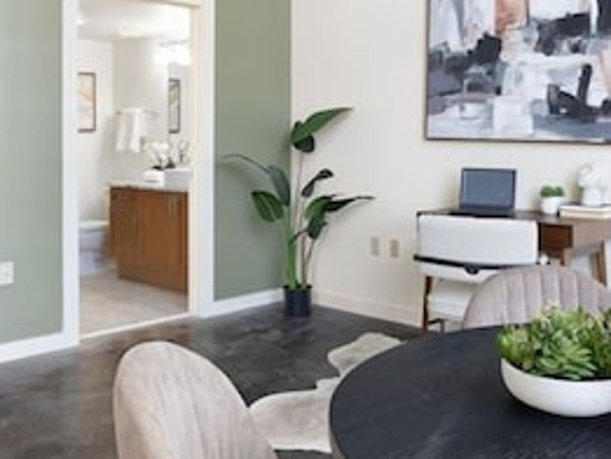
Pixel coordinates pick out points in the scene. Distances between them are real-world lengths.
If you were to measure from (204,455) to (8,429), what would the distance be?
80.4 inches

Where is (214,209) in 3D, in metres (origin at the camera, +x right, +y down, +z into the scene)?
(-0.58, -0.14, 4.75)

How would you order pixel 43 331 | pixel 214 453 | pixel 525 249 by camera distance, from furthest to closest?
pixel 43 331, pixel 525 249, pixel 214 453

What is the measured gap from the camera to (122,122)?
8052mm

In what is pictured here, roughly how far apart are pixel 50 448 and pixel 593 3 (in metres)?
3.19

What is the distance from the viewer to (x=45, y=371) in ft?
12.3

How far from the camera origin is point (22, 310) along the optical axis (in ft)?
13.0

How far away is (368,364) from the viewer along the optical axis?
1493 mm

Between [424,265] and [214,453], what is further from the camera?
[424,265]

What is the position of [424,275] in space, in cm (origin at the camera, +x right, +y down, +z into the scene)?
(66, 24, 399)

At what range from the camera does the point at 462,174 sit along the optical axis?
411 centimetres

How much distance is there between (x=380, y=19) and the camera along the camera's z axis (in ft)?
14.7

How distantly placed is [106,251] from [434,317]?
4213 millimetres

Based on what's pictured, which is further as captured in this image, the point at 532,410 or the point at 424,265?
the point at 424,265

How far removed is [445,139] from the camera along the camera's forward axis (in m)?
4.25

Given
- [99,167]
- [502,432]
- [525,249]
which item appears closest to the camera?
[502,432]

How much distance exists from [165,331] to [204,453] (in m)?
3.19

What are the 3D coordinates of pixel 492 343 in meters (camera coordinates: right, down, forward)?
(0.41, 0.24, 1.60)

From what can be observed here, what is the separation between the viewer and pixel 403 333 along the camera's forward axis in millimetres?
4321

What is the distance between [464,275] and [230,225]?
1.80 meters

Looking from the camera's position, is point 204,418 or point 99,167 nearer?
point 204,418

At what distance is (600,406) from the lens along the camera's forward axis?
115 centimetres

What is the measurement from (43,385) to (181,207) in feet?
6.65
